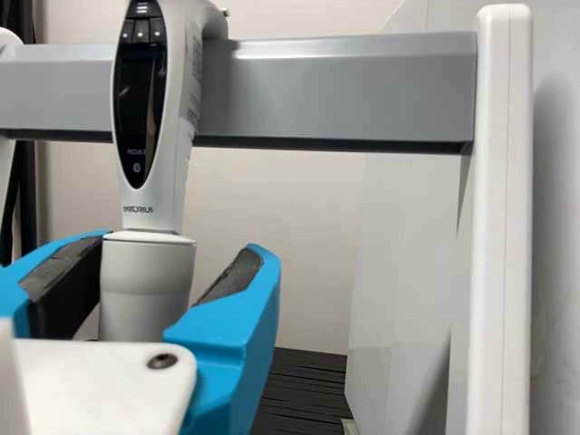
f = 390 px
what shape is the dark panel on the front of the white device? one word oval
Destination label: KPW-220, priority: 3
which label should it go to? KPW-220
Say the depth of the pipette located at (149, 118). Use centimeters. Use a full sentence. From where the picture was taken, the pipette located at (149, 118) is about 16.1 centimeters away.
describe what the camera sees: A white handheld lab device hangs upright at a grey rail with white supports, with blue gripper fingers in the foreground.
Does the camera see the spot at pixel (540, 372) from a shorter distance than the spot at pixel (469, 311)? No
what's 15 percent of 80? 15 percent of 80 is 12.
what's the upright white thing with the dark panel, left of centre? an electronic pipette
